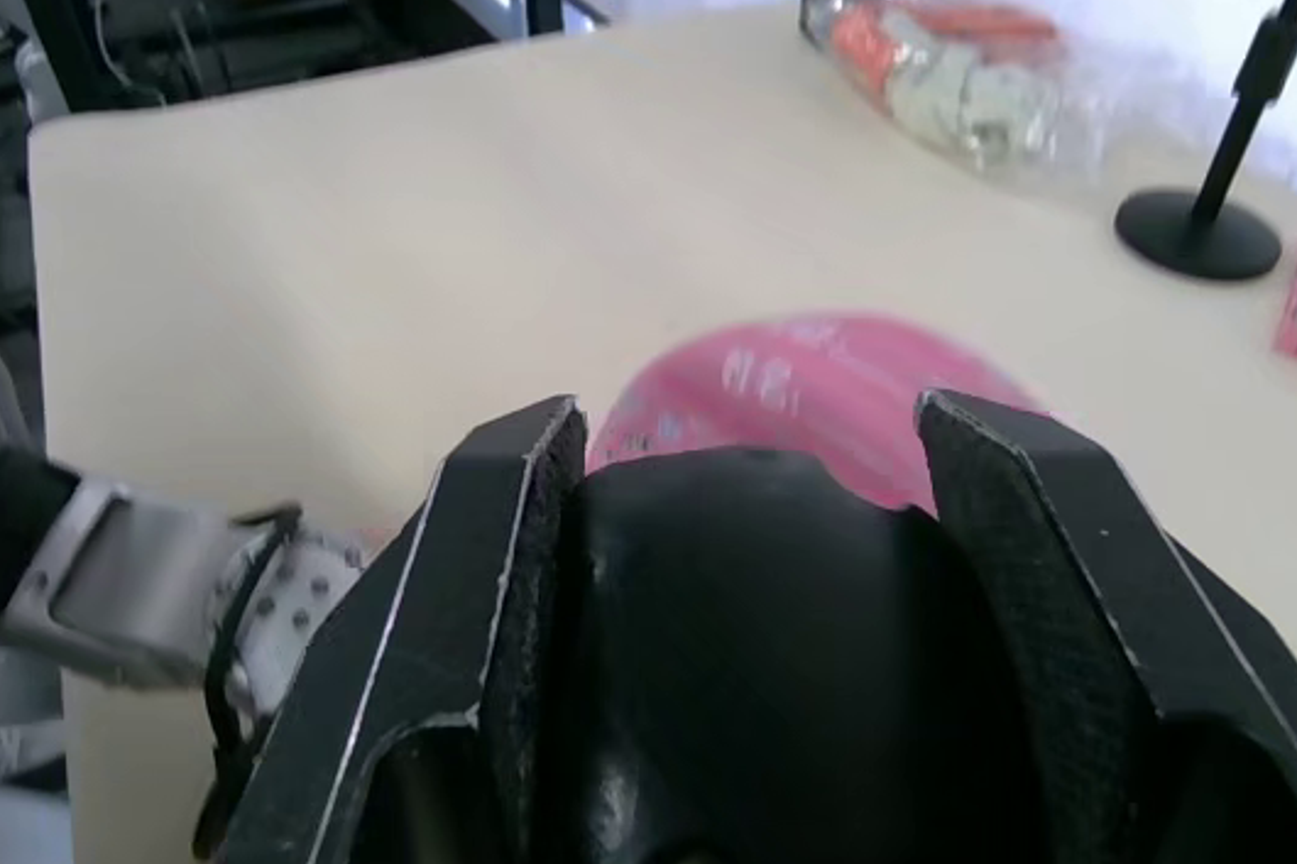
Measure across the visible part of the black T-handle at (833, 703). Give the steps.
Real span: about 3.4 cm
Edges: (551, 703), (1019, 703)
Apparent span = 1019 - 551 = 468 px
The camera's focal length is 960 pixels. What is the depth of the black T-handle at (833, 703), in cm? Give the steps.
Depth = focal length * real span / apparent span = 960 * 3.4 / 468 = 7.0 cm
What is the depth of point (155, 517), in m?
0.323
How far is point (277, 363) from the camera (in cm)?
53.8
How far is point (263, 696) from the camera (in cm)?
29.7
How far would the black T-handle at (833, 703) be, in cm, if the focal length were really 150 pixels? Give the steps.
Depth = focal length * real span / apparent span = 150 * 3.4 / 468 = 1.1 cm
